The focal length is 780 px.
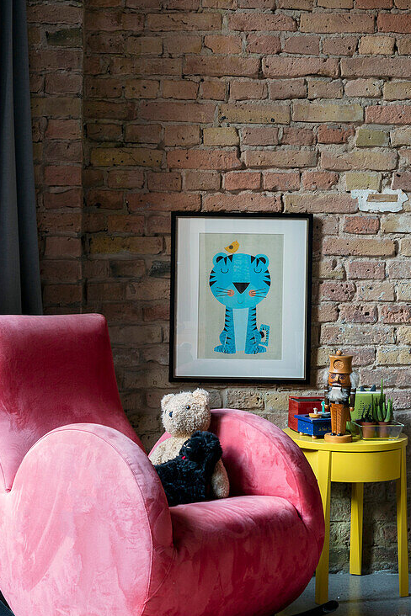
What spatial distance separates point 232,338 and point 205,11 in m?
1.23

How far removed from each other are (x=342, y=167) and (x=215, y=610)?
1703mm

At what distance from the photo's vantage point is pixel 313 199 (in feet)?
9.58

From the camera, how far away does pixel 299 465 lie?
7.26ft

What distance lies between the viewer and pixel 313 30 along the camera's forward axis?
290 centimetres

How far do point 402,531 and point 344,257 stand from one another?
997 mm

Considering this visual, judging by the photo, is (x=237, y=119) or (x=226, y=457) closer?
(x=226, y=457)

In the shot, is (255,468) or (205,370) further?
(205,370)

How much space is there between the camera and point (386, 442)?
8.62ft

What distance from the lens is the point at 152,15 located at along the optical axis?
287 cm

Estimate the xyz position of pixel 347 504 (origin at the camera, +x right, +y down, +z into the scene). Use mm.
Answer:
(533, 738, 2946)

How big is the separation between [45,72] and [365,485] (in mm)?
1917

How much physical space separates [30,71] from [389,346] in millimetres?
1662

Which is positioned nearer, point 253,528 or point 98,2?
point 253,528

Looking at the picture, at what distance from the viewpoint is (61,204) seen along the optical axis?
2.77 m

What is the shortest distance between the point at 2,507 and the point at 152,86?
64.0 inches

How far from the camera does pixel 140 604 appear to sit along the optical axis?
68.8 inches

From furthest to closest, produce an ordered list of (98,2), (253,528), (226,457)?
(98,2), (226,457), (253,528)

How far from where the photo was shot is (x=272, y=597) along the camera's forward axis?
2.03 meters

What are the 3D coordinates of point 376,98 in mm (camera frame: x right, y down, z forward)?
(648, -795, 2926)

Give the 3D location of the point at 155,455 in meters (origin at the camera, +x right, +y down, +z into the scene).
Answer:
(-0.15, 0.45, 2.40)

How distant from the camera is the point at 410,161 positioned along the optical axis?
294 centimetres

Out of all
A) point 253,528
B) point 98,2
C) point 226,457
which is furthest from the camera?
point 98,2
